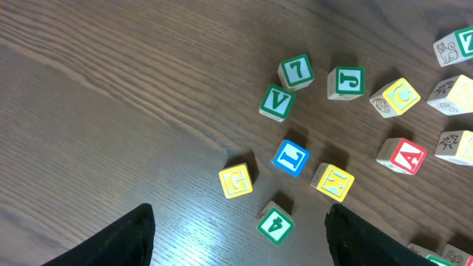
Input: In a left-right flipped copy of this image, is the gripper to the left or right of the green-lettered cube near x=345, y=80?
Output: Right
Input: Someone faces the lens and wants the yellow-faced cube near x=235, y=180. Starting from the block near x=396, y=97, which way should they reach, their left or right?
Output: Right
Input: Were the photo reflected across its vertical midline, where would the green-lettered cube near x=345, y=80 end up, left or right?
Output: Left
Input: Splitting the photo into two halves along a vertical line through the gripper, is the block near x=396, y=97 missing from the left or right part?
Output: Left
